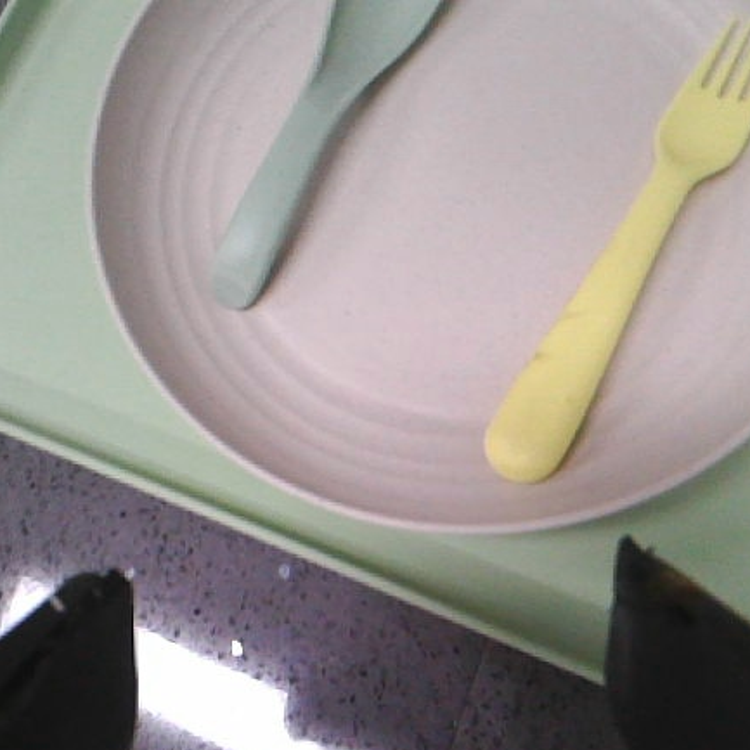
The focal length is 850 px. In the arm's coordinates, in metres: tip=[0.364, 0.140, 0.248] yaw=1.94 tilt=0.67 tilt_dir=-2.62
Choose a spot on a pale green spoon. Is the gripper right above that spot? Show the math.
Pale green spoon: pixel (373, 33)
Where the gripper would land: (427, 644)
Offset right in the image ≈ -0.007 m
Offset up in the image ≈ 0.197 m
Image right, in the arm's axes = (cos(yaw), sin(yaw)) = (cos(1.94), sin(1.94)) = (-0.361, 0.933)
Image up, in the arm's axes = (-sin(yaw), cos(yaw)) = (-0.933, -0.361)
Move = offset right · image right + offset up · image up = -0.007 · (-0.361, 0.933) + 0.197 · (-0.933, -0.361) = (-0.181, -0.078) m
Target = tip + move = (0.364, 0.140) + (-0.181, -0.078) = (0.183, 0.062) m
Distance to move = √((-0.181)² + (-0.078)²) = 0.197 m
Lined up (within 0.02 m)? 0.197 ≥ 0.02, so no
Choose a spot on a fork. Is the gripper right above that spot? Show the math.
Fork: pixel (704, 134)
Where the gripper would land: (427, 644)
Offset right in the image ≈ 0.093 m
Offset up in the image ≈ 0.149 m
Image right, in the arm's axes = (cos(yaw), sin(yaw)) = (cos(1.94), sin(1.94)) = (-0.361, 0.933)
Image up, in the arm's axes = (-sin(yaw), cos(yaw)) = (-0.933, -0.361)
Move = offset right · image right + offset up · image up = 0.093 · (-0.361, 0.933) + 0.149 · (-0.933, -0.361) = (-0.173, 0.033) m
Target = tip + move = (0.364, 0.140) + (-0.173, 0.033) = (0.191, 0.173) m
Distance to move = √((-0.173)² + 0.033²) = 0.176 m
Lined up (within 0.02 m)? 0.176 ≥ 0.02, so no
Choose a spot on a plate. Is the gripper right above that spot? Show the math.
Plate: pixel (480, 181)
Where the gripper would land: (427, 644)
Offset right in the image ≈ 0.025 m
Offset up in the image ≈ 0.142 m
Image right, in the arm's axes = (cos(yaw), sin(yaw)) = (cos(1.94), sin(1.94)) = (-0.361, 0.933)
Image up, in the arm's axes = (-sin(yaw), cos(yaw)) = (-0.933, -0.361)
Move = offset right · image right + offset up · image up = 0.025 · (-0.361, 0.933) + 0.142 · (-0.933, -0.361) = (-0.142, -0.028) m
Target = tip + move = (0.364, 0.140) + (-0.142, -0.028) = (0.222, 0.112) m
Distance to move = √((-0.142)² + (-0.028)²) = 0.145 m
Lined up (within 0.02 m)? 0.145 ≥ 0.02, so no
